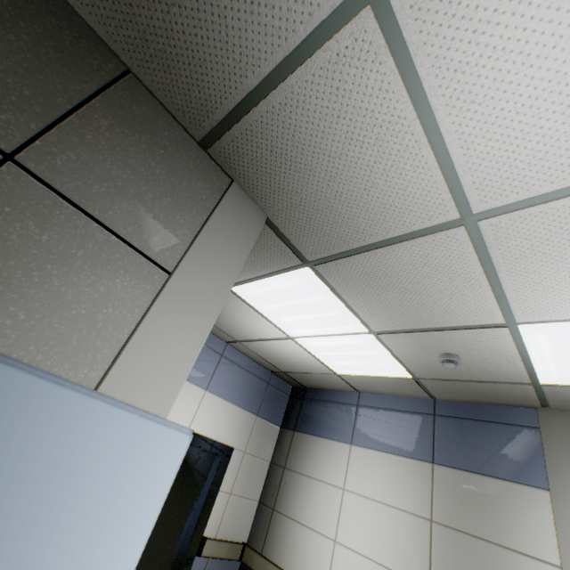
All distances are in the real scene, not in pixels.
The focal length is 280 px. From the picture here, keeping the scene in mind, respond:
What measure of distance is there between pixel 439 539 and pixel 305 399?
2290 millimetres

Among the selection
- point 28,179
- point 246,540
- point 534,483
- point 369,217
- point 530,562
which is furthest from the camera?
point 246,540

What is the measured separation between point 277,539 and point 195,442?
1625mm

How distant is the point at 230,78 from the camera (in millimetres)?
1196

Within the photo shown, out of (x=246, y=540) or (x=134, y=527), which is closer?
(x=134, y=527)

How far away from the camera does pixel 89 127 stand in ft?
3.78

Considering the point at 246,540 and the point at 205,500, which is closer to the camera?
the point at 205,500

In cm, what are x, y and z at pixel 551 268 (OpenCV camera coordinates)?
(137, -8, 146)

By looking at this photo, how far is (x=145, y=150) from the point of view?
131 cm

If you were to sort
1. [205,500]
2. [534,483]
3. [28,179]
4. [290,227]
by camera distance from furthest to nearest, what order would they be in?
[205,500]
[534,483]
[290,227]
[28,179]

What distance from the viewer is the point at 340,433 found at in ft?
12.8

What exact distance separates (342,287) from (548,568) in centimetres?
270

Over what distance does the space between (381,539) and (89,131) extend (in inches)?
162

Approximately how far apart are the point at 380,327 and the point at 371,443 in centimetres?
199

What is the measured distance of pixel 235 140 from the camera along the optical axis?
1.42m

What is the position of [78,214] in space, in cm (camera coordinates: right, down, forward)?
(-78, -27, 107)

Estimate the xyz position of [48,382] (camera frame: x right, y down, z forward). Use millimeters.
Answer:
(-674, 278, 812)

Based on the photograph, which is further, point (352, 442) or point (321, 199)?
point (352, 442)

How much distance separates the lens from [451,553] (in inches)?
102

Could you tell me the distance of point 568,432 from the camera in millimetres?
2543

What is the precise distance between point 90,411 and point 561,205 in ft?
6.30

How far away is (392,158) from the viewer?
1259 millimetres

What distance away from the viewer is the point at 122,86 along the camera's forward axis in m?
1.28
